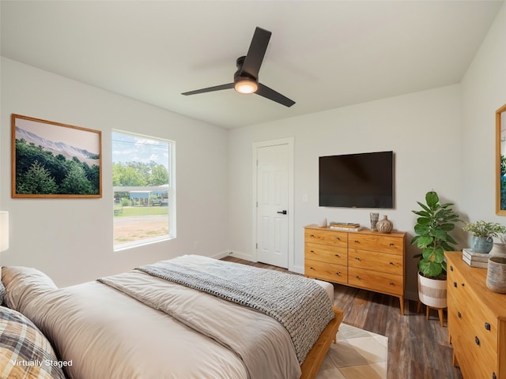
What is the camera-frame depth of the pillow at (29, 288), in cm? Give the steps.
Opposite edges: (4, 288), (57, 288)
Actual span parallel to the image plane: about 32.6 cm
Apparent span = 57 - 4 = 53 px
Focal length: about 230 px
Depth = focal length * actual span / apparent span = 230 * 32.6 / 53 = 141.5 cm
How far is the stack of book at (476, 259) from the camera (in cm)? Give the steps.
Opposite edges: (461, 254), (487, 262)
Actual span parallel to the image plane: about 18.1 cm
Apparent span = sqrt((487 - 461)^2 + (262 - 254)^2) = 27 px
Depth = focal length * actual span / apparent span = 230 * 18.1 / 27 = 154.2 cm
